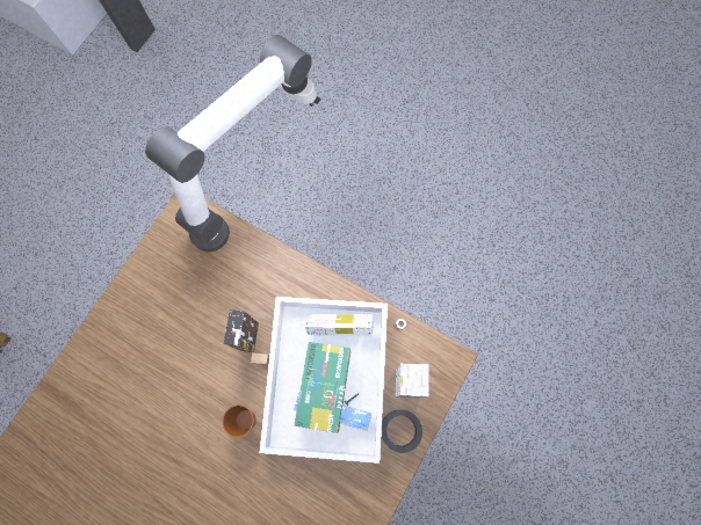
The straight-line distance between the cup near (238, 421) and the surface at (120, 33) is 2.02 meters.
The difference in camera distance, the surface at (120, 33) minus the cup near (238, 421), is 1.07 meters.
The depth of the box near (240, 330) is 1.28 meters.
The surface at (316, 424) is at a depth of 1.31 meters.
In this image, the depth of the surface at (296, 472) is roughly 1.37 meters.
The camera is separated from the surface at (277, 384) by 1.43 meters.
